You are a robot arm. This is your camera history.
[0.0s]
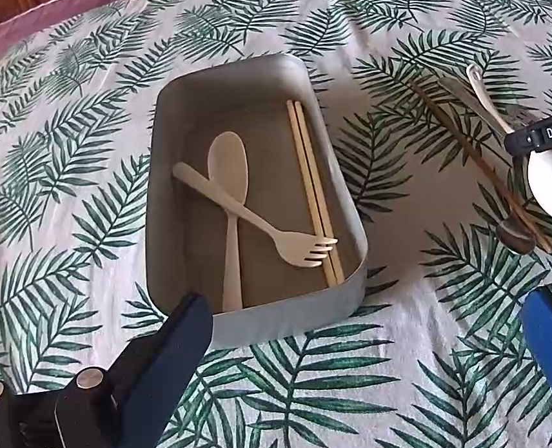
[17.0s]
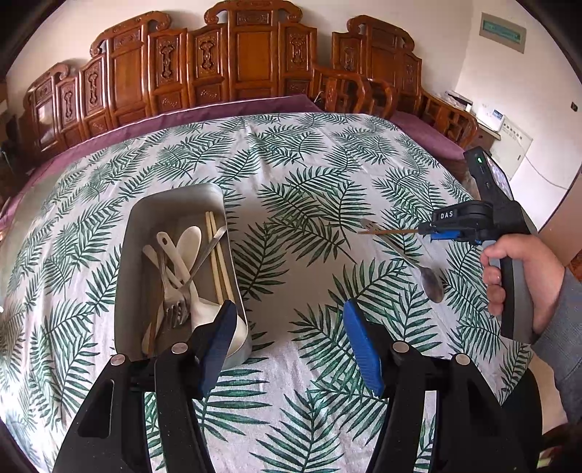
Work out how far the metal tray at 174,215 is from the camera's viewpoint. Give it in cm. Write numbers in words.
twenty-seven centimetres
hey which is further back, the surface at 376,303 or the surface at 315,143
the surface at 315,143
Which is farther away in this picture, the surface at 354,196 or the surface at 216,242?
the surface at 354,196
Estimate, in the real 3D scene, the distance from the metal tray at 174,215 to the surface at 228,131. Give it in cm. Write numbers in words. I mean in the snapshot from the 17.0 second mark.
thirty centimetres
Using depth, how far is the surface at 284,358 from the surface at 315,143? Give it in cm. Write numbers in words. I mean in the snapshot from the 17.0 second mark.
forty-two centimetres
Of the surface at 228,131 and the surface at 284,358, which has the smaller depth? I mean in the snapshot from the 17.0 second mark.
the surface at 284,358
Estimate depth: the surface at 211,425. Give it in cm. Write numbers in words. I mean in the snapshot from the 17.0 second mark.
fourteen centimetres
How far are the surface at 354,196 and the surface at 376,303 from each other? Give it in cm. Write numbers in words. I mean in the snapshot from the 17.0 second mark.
eighteen centimetres
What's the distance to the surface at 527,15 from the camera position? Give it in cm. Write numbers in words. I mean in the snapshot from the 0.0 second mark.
thirty-nine centimetres
